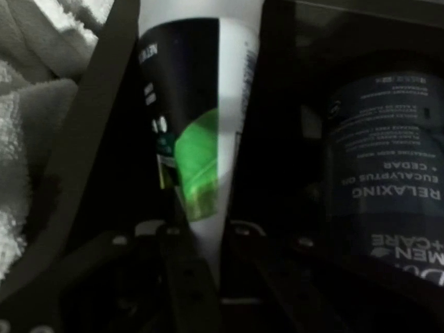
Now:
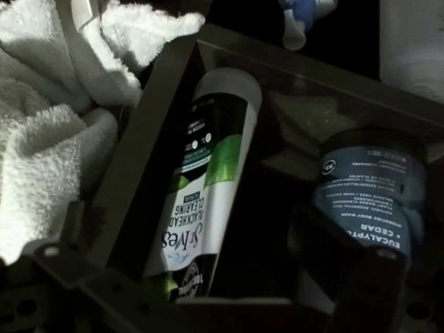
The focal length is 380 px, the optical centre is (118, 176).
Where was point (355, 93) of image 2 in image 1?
[351, 10]
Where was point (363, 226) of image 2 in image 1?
[386, 164]
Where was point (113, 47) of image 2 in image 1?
[62, 1]
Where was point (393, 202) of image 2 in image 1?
[420, 130]
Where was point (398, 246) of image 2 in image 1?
[436, 180]
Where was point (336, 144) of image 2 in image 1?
[339, 81]
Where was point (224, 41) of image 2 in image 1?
out of view
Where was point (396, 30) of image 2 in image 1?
out of view
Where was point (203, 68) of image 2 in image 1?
hidden
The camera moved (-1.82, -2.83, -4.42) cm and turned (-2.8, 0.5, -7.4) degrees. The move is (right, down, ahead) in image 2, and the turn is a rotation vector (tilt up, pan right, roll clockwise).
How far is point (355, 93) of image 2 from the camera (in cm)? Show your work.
Match in image 1: (351, 10)
Lens distortion: small
Without the rotation = (351, 10) rotated by (2.8, -0.5, 7.4) degrees = (372, 20)
Shift in y = 20 - 93 = -73 px
Pixels from centre = 20 - 176 = -156 px
Depth = (focal length · move down - pixels from centre · move ahead) / shift = (380 · (-2.83) - (-156) · (-4.42)) / (-73) = (-1075.4 - 689.52) / (-73) = -1764.92 / (-73) = 24.2 cm
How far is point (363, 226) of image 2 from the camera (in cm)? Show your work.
Match in image 1: (386, 164)
Lens distortion: small
Without the rotation = (386, 164) rotated by (2.8, -0.5, 7.4) degrees = (382, 180)
Shift in y = 180 - 226 = -46 px
Pixels from centre = 180 - 176 = 4 px
Depth = (focal length · move down - pixels from centre · move ahead) / shift = (380 · (-2.83) - 4 · (-4.42)) / (-46) = (-1075.4 - (-17.68)) / (-46) = -1057.72 / (-46) = 23.0 cm
